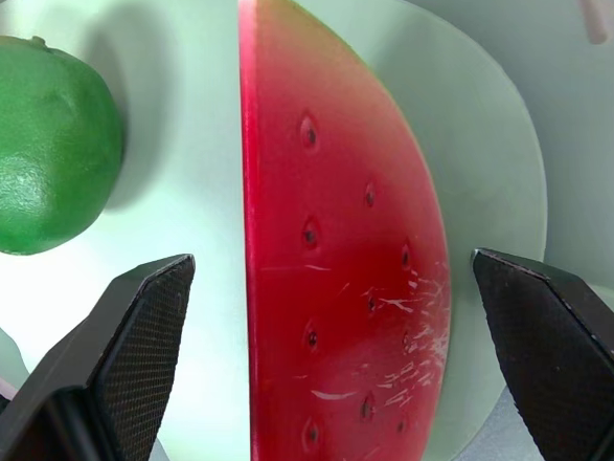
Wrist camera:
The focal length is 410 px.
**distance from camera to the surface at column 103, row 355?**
5.9 cm

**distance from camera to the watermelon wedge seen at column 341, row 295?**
7.6 cm

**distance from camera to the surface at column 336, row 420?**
7.7 cm

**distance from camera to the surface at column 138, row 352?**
6.9 cm

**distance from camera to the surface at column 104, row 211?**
16.3 cm

